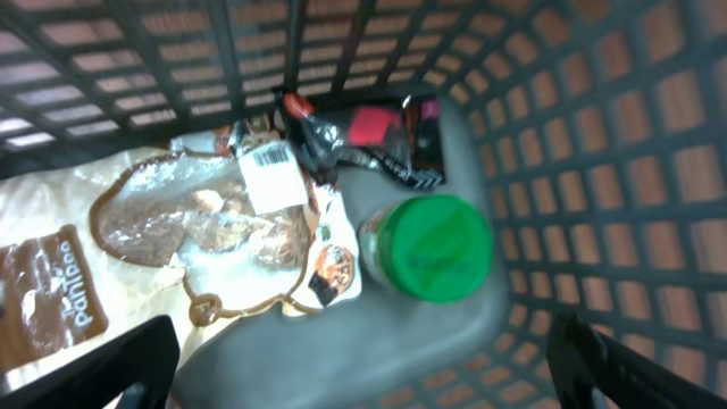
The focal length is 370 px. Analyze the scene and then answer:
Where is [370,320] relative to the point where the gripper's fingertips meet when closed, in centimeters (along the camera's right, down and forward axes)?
(0.6, 5.7, 19.5)

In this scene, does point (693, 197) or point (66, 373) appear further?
point (693, 197)

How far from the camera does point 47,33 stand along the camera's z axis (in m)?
0.146

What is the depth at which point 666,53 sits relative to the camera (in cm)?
17.0

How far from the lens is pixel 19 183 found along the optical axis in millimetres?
229

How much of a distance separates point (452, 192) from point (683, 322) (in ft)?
0.565

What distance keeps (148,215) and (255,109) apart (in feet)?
0.326

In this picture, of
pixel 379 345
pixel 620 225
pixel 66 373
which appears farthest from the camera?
pixel 379 345

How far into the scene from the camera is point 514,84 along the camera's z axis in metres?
0.255

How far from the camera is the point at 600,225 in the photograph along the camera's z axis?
0.730 feet

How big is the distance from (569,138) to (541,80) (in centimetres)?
4.2

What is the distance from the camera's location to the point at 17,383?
208mm

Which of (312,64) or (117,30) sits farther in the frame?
(312,64)

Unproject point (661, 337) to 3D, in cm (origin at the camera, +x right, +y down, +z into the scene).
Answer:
(16.4, 7.3, 20.1)

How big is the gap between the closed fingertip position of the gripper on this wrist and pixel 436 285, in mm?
129

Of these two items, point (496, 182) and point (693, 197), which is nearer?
point (693, 197)

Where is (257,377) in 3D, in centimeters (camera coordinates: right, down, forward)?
(-7.7, 12.5, 26.6)

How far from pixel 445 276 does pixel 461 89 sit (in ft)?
0.519

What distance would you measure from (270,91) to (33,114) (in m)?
0.129

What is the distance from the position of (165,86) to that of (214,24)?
59mm

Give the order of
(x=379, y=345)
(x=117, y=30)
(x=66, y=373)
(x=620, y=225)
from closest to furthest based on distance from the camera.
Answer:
(x=66, y=373) < (x=117, y=30) < (x=620, y=225) < (x=379, y=345)

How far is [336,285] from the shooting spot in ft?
0.823

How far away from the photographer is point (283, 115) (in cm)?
25.4

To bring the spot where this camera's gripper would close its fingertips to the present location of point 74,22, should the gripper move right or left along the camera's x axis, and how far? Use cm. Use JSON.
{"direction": "left", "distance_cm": 11.4}

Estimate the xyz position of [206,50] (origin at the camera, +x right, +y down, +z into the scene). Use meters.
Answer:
(-0.080, -0.079, 0.186)

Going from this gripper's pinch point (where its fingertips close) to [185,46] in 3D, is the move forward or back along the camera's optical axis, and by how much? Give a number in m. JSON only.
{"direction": "forward", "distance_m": 0.082}

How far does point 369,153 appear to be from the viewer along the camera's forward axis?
286 mm
